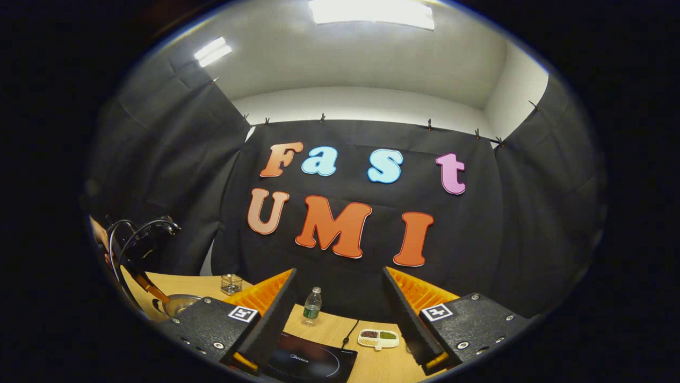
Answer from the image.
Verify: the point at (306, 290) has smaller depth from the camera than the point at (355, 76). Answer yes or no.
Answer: yes
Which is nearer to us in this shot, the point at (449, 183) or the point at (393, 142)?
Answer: the point at (449, 183)
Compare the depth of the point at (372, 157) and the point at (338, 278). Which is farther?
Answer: the point at (372, 157)
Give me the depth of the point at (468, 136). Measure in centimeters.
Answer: ~77.5 cm
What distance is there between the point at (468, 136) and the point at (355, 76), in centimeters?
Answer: ~180.5 cm
